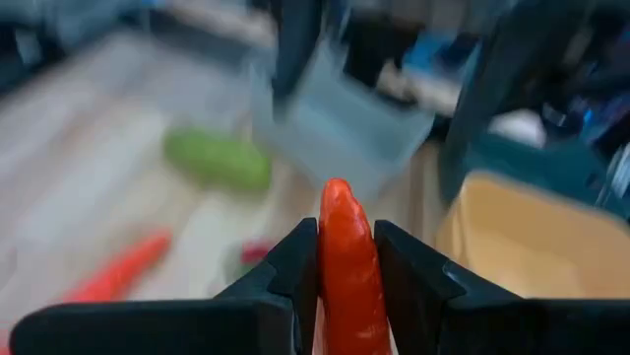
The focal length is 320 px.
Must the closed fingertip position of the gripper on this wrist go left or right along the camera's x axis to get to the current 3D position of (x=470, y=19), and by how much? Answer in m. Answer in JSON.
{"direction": "right", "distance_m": 0.065}

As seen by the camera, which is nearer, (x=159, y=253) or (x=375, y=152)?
(x=159, y=253)

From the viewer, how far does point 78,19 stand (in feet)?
1.294

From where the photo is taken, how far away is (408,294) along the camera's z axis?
0.249ft

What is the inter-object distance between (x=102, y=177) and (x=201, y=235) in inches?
4.85

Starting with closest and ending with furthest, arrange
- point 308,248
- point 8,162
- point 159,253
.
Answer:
point 308,248
point 159,253
point 8,162

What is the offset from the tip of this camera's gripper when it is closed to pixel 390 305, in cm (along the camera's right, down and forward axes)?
(1.0, 1.5, -2.2)

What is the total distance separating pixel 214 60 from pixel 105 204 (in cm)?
27.7

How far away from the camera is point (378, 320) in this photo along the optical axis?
8.5cm

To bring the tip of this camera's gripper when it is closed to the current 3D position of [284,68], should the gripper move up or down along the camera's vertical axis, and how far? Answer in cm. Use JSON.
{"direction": "up", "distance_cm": 7.0}

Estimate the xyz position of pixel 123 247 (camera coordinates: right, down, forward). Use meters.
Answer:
(-0.175, 0.059, 0.285)

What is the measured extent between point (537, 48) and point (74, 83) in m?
0.490

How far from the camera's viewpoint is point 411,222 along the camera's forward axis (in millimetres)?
382

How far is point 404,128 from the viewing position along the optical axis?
16.30 inches

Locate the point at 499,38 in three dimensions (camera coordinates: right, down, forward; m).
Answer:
(0.079, -0.062, 0.137)

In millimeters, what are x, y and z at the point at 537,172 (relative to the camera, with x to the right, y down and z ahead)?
(327, -13, 471)

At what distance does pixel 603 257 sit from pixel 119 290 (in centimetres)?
48.0

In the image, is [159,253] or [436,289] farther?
[159,253]

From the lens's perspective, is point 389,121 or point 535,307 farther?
point 389,121

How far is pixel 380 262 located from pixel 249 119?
371 millimetres

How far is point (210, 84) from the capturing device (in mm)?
463

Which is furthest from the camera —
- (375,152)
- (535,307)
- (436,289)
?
(375,152)

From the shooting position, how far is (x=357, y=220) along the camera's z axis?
95mm

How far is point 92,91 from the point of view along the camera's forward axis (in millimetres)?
401

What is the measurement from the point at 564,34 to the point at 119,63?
50.8 cm

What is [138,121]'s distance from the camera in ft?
1.265

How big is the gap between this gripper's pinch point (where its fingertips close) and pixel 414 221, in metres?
0.296
